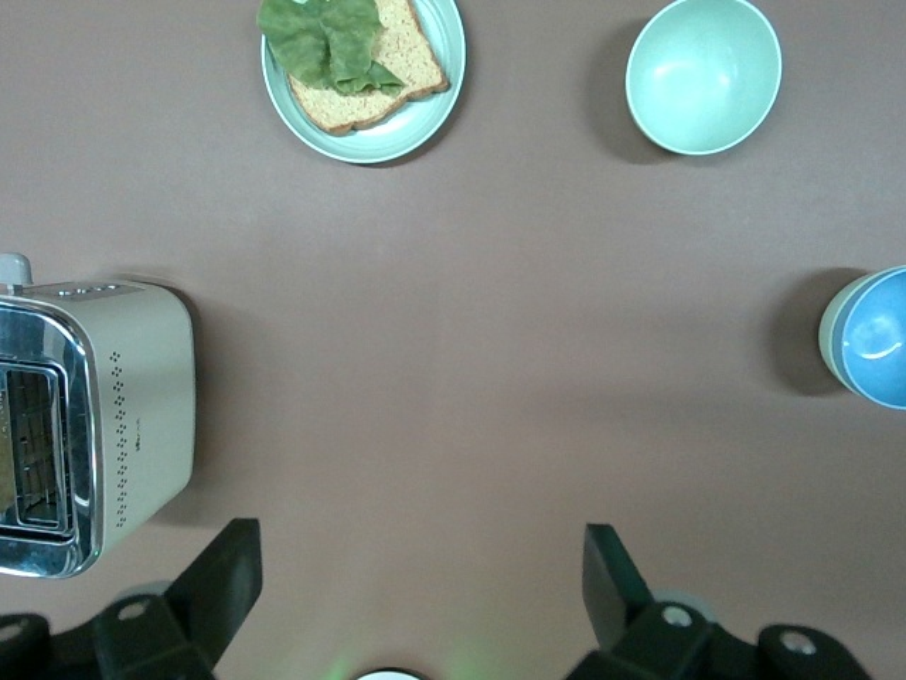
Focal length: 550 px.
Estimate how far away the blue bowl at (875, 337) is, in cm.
51.7
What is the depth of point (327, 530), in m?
0.653
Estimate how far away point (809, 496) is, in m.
0.608
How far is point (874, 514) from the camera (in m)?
0.607
